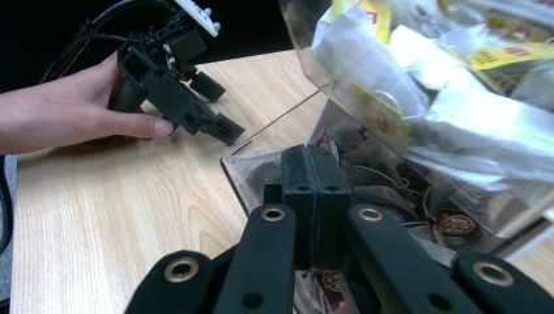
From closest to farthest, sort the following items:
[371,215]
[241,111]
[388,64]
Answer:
[371,215]
[388,64]
[241,111]

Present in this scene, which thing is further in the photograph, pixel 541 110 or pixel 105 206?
pixel 105 206

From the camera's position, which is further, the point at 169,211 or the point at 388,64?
the point at 169,211

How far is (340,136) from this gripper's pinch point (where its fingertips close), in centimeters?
9.9

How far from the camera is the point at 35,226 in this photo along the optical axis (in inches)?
8.79

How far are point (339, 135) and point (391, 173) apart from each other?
0.156 ft

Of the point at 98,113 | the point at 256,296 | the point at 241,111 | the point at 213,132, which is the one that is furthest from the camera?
the point at 241,111

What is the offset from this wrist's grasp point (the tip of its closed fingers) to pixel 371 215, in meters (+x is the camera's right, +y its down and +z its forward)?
(0.017, 0.009, -0.037)

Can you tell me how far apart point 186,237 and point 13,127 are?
0.155 m

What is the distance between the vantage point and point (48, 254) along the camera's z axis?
0.209 metres

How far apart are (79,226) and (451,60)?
0.888ft

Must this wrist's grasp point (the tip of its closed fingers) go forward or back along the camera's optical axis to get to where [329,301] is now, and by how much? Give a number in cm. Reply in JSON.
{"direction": "forward", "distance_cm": 2.7}

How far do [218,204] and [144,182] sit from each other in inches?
2.95

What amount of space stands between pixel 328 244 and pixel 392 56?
0.217 ft

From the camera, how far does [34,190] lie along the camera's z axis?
0.813ft

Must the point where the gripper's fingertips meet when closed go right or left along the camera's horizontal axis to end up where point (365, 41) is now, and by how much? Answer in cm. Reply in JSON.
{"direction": "right", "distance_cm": 2.3}

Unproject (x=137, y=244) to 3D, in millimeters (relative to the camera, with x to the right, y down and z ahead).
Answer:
(-109, 68, 221)

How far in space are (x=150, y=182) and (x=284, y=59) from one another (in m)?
0.315

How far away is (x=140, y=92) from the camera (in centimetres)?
26.0

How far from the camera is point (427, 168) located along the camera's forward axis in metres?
0.111

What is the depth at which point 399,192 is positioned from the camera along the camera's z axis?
160 mm

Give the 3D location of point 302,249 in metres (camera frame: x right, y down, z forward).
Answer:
(0.008, 0.027, 0.084)

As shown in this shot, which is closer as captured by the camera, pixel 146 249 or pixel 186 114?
pixel 146 249

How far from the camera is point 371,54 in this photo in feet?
0.335

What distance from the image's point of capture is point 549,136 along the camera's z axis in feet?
0.264

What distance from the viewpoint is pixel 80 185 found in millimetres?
257

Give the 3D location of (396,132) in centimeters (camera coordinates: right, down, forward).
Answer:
(4.8, -1.0, 11.5)
